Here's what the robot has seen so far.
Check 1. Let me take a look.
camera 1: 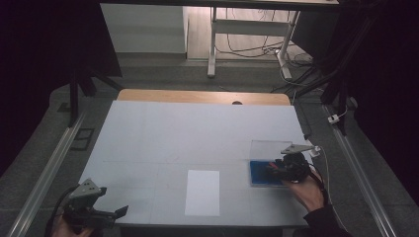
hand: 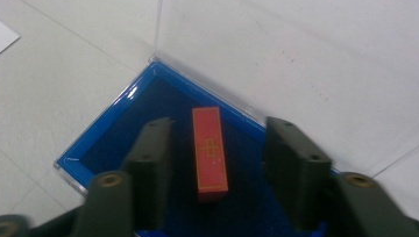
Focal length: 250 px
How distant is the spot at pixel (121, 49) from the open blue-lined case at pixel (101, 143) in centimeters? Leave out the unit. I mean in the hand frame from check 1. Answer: 7.8
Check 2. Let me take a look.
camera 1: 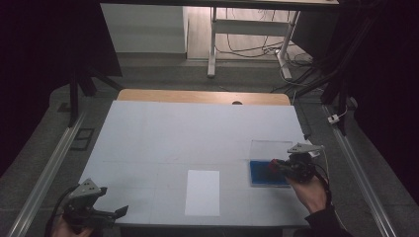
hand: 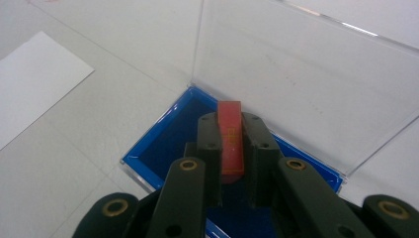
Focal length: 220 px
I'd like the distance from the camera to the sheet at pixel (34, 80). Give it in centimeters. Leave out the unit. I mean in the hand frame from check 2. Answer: 22.4
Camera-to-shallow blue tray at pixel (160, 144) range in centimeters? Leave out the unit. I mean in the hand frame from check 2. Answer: 16.3
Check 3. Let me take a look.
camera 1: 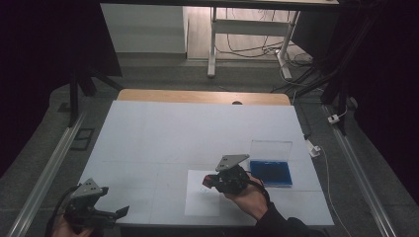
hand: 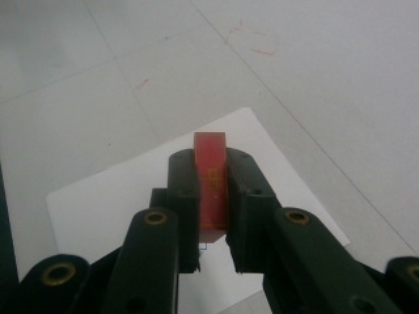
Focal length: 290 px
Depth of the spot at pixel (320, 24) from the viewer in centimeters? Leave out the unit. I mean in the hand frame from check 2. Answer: 22.8
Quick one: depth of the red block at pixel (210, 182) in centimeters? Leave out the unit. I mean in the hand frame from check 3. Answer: 9.4
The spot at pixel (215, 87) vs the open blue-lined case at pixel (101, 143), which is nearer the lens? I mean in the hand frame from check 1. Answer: open blue-lined case at pixel (101, 143)
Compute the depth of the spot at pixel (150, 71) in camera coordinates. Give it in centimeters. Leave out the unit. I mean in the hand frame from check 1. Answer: 15.3
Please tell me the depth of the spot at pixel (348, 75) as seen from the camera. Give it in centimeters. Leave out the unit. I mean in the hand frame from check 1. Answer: 17.6
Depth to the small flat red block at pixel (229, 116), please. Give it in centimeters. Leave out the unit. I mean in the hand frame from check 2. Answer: 10.2
